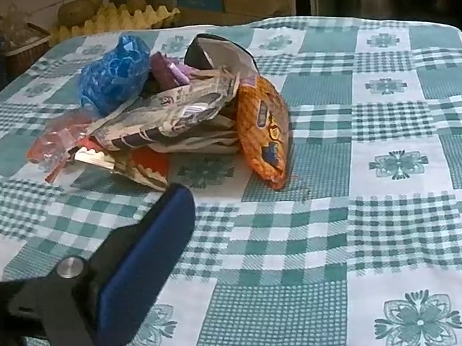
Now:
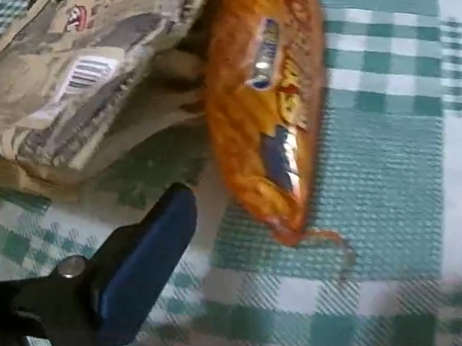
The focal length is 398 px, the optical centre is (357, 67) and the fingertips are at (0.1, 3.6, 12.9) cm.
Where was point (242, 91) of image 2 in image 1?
[253, 129]
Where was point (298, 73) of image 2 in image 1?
[278, 122]
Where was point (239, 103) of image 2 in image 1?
[252, 134]
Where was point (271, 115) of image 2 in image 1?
[266, 138]
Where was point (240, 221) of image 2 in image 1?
[255, 183]
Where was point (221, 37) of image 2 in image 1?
[242, 107]
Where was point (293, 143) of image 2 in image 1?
[278, 147]
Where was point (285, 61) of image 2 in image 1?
[271, 116]
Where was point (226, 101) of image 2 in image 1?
[246, 133]
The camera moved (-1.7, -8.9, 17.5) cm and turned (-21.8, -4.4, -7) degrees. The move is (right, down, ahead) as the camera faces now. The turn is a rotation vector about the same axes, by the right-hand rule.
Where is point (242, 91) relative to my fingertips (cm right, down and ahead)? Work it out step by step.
Match in image 1: (253, 129)
Lens distortion: small
Corrected for the turn = (253, 129) rotated by (21.8, 4.4, 7) degrees = (286, -35)
Disparity in y = -35 - 91 = -126 px
Pixels from centre = -35 - 67 = -102 px
Depth = (focal length · move down - pixels from centre · move ahead) / disparity = (398 · (-8.9) - (-102) · 17.5) / (-126) = (-3542.2 - (-1785)) / (-126) = -1757.2 / (-126) = 13.9 cm
Right of the camera = (x - centre x) · depth / focal length = (242 - 357) · 13.9 / 398 = -4.0 cm
Down from the camera = (y - centre y) · depth / focal length = (91 - 67) · 13.9 / 398 = 0.8 cm
From the fingertips = (right, down, depth) - fingertips = (-4.0, 0.8, 13.9) - (0.1, 3.6, 12.9) = (-4.1, -2.8, 1.0) cm
Between the fingers? no
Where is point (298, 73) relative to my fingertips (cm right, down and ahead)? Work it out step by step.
Match in image 1: (278, 122)
Lens distortion: small
Corrected for the turn = (278, 122) rotated by (21.8, 4.4, 7) degrees = (311, -40)
Disparity in y = -40 - 73 = -113 px
Pixels from centre = -40 - 67 = -107 px
Depth = (focal length · move down - pixels from centre · move ahead) / disparity = (398 · (-8.9) - (-107) · 17.5) / (-113) = (-3542.2 - (-1872.5)) / (-113) = -1669.7 / (-113) = 14.8 cm
Right of the camera = (x - centre x) · depth / focal length = (298 - 357) · 14.8 / 398 = -2.2 cm
Down from the camera = (y - centre y) · depth / focal length = (73 - 67) · 14.8 / 398 = 0.2 cm
From the fingertips = (right, down, depth) - fingertips = (-2.2, 0.2, 14.8) - (0.1, 3.6, 12.9) = (-2.3, -3.4, 1.9) cm
Between the fingers? no
